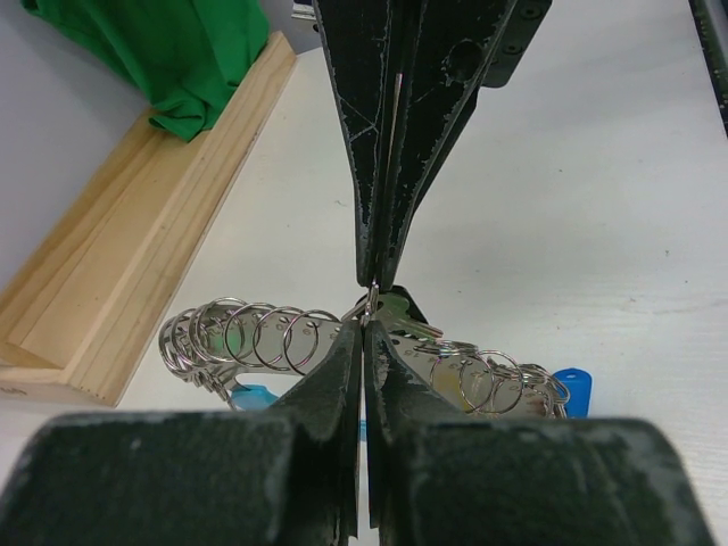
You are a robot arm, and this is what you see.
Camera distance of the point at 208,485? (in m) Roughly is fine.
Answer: 0.03
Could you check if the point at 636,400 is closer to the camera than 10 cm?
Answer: no
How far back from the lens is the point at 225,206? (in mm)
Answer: 521
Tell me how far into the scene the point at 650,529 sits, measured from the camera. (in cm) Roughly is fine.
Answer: 3
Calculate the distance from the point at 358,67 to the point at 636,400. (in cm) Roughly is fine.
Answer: 22
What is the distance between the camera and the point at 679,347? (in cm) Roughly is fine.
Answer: 24
